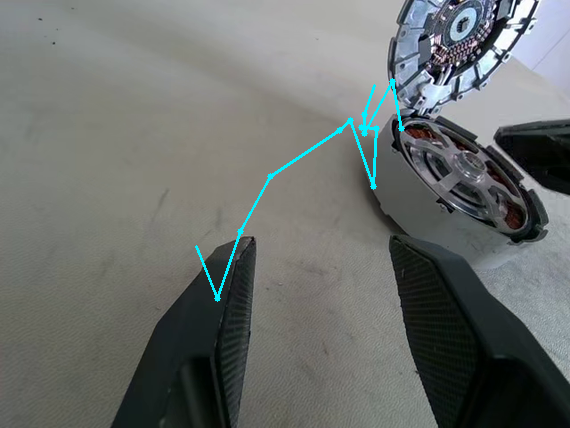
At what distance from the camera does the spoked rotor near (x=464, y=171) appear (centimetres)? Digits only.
16.9
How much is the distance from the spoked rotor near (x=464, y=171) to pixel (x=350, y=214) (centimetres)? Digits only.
6.1
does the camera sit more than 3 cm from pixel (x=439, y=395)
Yes.
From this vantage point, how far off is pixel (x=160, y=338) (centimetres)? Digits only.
6.4
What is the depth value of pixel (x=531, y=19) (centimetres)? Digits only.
17.9
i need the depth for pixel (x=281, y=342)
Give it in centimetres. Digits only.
11.0
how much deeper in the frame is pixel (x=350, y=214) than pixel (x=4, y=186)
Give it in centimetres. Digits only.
5.6
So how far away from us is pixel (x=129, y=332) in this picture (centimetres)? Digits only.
9.5
